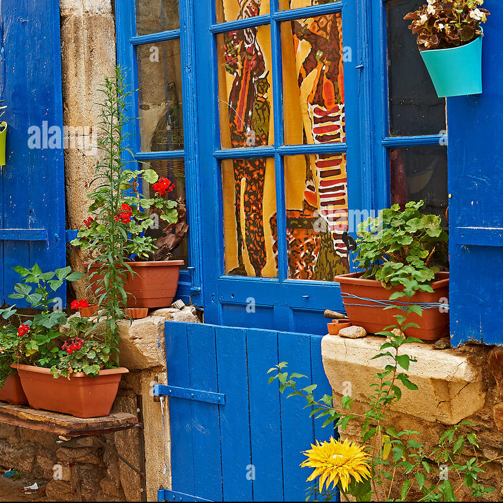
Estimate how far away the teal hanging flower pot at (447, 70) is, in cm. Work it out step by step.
Endpoints: (420, 54), (481, 54)
True size ≈ 18.9 cm
Apparent size = 481 - 420 = 61 px
Focal length ≈ 810 px
Depth = focal length × true size / apparent size = 810 × 18.9 / 61 = 251.0 cm
